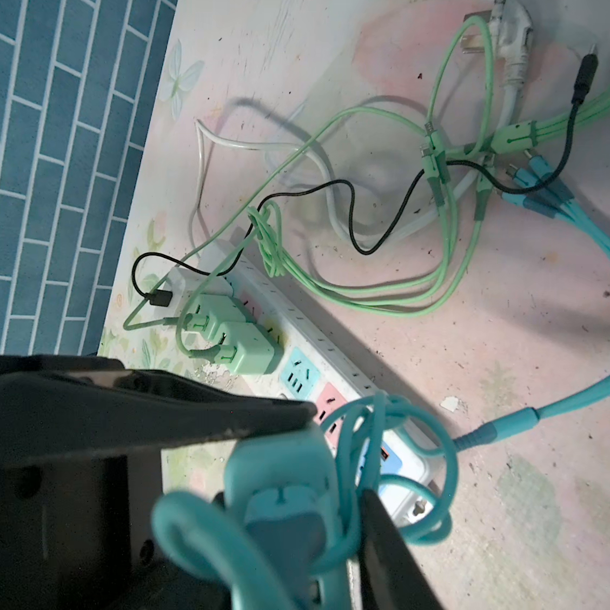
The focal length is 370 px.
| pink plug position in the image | Not in frame. |
| the teal plug seen at (x=279, y=467) vertical misalignment, end effector frame | Up by 18 mm. |
| fingertip distance (the strip seen at (x=324, y=343)) | 210 mm. |
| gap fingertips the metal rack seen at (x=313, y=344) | Metal rack not found. |
